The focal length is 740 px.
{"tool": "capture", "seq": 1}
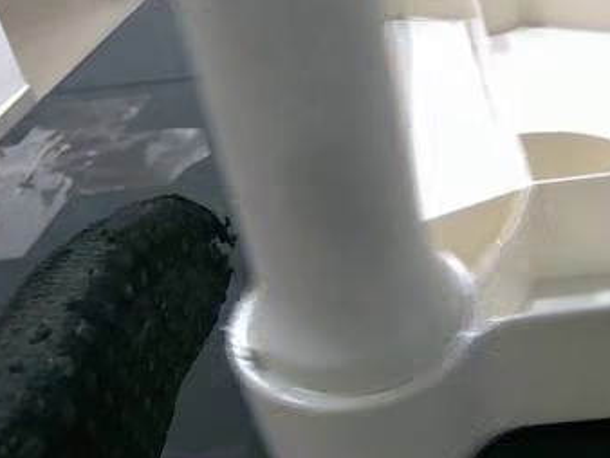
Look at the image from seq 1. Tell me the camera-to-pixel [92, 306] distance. approximately 74 millimeters
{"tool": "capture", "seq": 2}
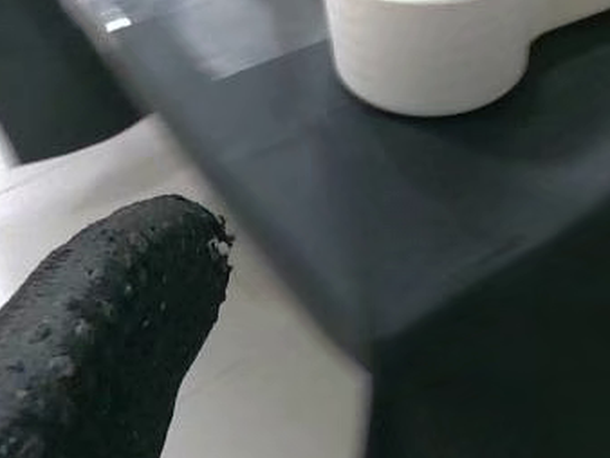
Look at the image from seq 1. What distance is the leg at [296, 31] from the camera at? approximately 112 millimeters
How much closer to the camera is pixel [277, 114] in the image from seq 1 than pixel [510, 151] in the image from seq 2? 46 millimeters
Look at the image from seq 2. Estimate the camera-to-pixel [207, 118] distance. approximately 192 millimeters
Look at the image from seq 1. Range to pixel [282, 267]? approximately 140 millimeters
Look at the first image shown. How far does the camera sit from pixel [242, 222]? approximately 142 millimeters
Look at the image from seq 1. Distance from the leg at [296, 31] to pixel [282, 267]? approximately 46 millimeters
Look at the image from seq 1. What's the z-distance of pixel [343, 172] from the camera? approximately 125 millimeters
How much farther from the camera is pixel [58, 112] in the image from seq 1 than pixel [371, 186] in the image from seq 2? 241 millimeters
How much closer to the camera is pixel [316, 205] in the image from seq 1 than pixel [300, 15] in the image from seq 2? 92 millimeters
